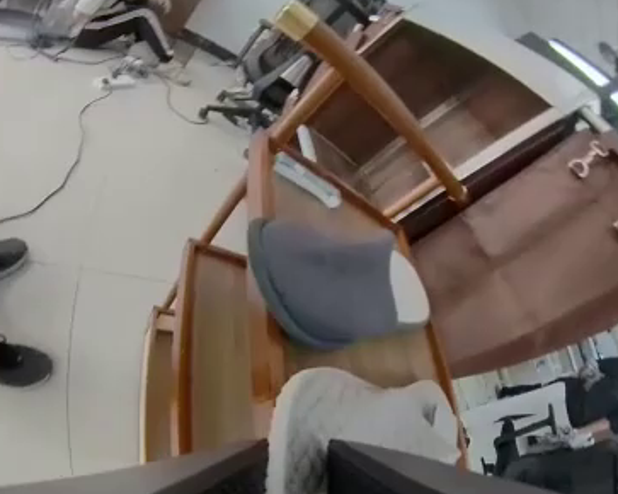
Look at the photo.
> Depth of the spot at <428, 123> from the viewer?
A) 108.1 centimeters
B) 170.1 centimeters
A) 108.1 centimeters
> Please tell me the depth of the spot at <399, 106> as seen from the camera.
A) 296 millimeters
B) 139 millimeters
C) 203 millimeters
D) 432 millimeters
A) 296 millimeters
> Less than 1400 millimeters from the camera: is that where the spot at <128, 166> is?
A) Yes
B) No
A) Yes
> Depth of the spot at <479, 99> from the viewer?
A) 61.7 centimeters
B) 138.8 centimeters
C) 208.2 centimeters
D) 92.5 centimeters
D) 92.5 centimeters
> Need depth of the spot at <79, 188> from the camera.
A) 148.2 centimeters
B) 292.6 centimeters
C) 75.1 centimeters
C) 75.1 centimeters
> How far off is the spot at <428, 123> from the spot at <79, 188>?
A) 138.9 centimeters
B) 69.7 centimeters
A) 138.9 centimeters
